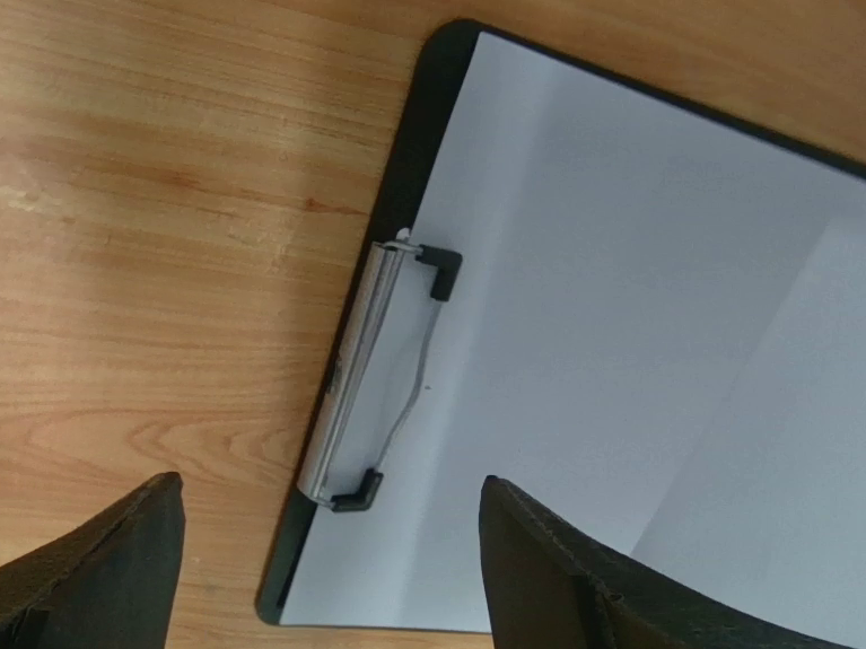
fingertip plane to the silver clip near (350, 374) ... 8 centimetres
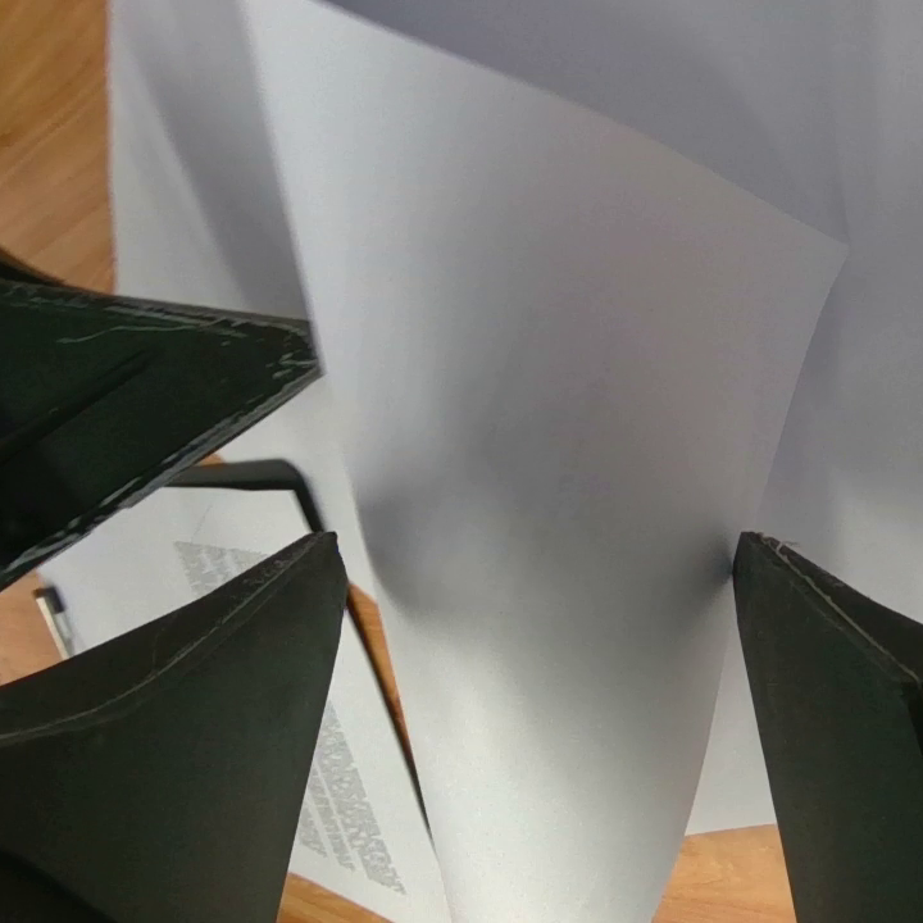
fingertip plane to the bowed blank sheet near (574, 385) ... 1 centimetre
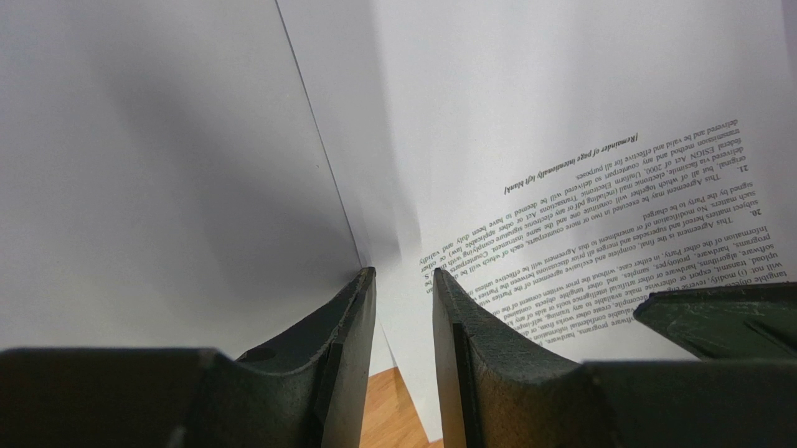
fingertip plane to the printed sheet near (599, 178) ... 5 centimetres
